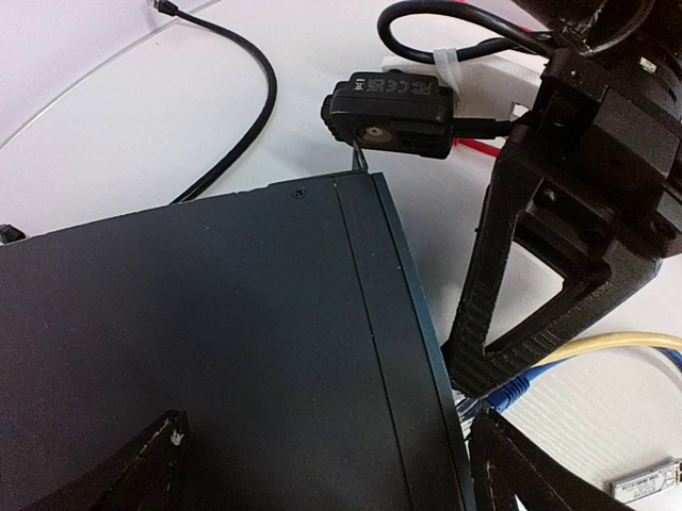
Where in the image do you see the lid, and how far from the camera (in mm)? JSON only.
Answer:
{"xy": [213, 350], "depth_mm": 109}

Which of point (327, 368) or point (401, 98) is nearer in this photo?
point (327, 368)

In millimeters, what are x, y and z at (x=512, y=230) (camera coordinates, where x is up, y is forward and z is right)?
(6, 104, 56)

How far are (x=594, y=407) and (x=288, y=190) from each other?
177mm

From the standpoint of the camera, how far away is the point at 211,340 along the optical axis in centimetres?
11.1

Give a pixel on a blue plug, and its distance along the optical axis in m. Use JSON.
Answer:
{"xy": [515, 391], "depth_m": 0.125}

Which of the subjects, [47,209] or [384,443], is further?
[47,209]

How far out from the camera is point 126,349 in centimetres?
10.8

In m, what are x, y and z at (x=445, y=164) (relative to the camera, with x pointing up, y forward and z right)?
(0.050, 0.204, 0.068)

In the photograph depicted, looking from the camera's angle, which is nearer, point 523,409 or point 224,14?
point 523,409

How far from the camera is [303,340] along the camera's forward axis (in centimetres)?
11.2

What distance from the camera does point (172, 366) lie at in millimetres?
106

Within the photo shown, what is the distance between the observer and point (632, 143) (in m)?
0.072

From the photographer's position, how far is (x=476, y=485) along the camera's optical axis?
83 mm

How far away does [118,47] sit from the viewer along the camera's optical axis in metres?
0.310

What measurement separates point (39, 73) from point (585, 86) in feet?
1.379

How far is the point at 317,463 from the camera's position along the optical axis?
94 millimetres

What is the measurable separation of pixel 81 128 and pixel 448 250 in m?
0.275

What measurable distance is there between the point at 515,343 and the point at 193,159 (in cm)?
19.5
